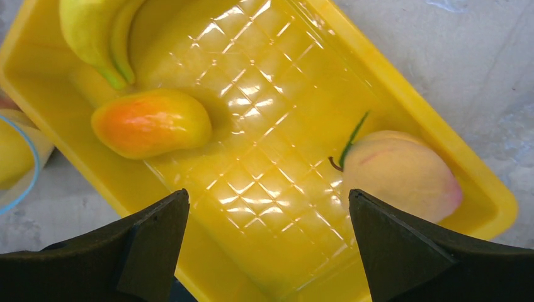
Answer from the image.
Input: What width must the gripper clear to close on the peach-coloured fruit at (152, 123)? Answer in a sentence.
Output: The physical width of the peach-coloured fruit at (152, 123) comes out to 5.6 cm.
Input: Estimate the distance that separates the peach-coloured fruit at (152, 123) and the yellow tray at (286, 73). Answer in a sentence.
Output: The yellow tray at (286, 73) lies at a distance from the peach-coloured fruit at (152, 123) of about 12.3 cm.
